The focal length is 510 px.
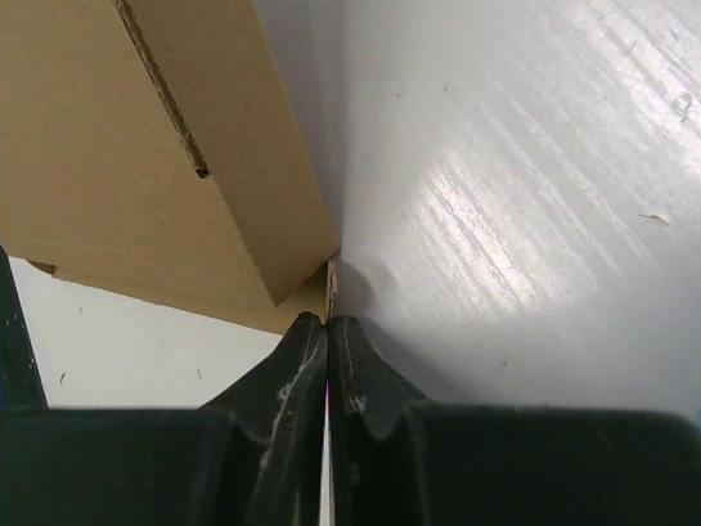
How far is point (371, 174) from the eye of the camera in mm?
150

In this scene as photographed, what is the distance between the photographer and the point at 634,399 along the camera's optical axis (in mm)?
109

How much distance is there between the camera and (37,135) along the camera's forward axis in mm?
163

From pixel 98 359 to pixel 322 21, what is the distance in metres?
0.198

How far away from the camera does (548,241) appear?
0.120 meters

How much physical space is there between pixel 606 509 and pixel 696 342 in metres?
0.091

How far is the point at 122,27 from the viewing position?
0.105m

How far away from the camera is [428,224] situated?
0.456ft

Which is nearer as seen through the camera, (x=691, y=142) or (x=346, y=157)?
(x=691, y=142)

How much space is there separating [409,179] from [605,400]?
7.3 centimetres

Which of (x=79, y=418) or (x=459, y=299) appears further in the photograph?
(x=459, y=299)

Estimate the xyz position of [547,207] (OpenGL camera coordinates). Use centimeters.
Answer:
(4.6, 1.3, -12.0)

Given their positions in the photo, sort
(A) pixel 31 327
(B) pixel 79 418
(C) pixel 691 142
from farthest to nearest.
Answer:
(A) pixel 31 327, (C) pixel 691 142, (B) pixel 79 418

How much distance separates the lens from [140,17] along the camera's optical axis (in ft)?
0.331

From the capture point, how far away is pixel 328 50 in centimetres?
15.9

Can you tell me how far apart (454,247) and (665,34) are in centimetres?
6.4

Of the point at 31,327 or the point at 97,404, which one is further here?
the point at 31,327

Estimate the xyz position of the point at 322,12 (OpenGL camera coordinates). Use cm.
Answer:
(-0.9, 8.0, -16.1)

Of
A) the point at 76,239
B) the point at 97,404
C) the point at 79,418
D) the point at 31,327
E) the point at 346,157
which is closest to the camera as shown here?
the point at 79,418

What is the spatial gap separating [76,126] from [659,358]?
0.161 m

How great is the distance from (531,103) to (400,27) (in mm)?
46

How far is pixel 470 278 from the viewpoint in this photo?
13.2cm

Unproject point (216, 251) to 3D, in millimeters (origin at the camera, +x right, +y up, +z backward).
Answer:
(-37, 3, -138)
